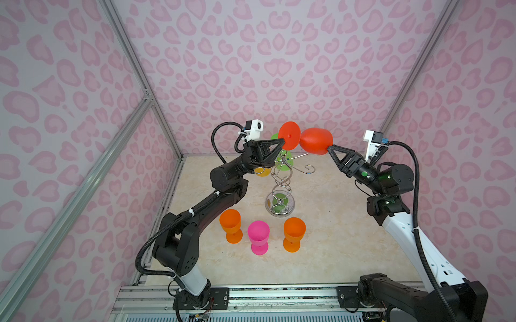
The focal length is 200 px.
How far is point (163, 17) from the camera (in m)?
0.742
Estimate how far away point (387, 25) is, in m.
0.769
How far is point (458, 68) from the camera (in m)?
0.715
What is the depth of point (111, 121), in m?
0.734
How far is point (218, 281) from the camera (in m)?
0.796
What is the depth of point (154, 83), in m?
0.922
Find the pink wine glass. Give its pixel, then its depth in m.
(259, 238), 0.730 m
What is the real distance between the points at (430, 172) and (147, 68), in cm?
128.5
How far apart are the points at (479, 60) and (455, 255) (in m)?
0.670
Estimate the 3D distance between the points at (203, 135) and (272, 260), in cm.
75.8
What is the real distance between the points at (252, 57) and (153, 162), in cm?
68.7
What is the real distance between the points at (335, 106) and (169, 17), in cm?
80.1
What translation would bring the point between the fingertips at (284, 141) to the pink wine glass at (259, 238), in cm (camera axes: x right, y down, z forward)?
-7.3, 32.3, 19.0
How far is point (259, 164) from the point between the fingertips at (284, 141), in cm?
9.8
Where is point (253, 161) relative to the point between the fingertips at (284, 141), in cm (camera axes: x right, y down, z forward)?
-8.5, 5.5, 0.1
